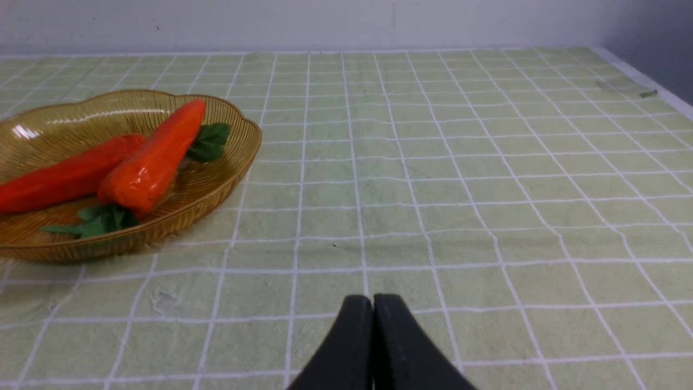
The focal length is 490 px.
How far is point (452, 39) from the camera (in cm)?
79.3
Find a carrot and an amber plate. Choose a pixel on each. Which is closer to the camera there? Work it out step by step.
Carrot: at (68, 180), depth ≈ 38.8 cm
Amber plate: at (46, 134), depth ≈ 46.5 cm
Compare the depths: 38.8 < 46.5
Closer: carrot
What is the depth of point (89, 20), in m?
0.71
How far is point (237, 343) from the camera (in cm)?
29.3
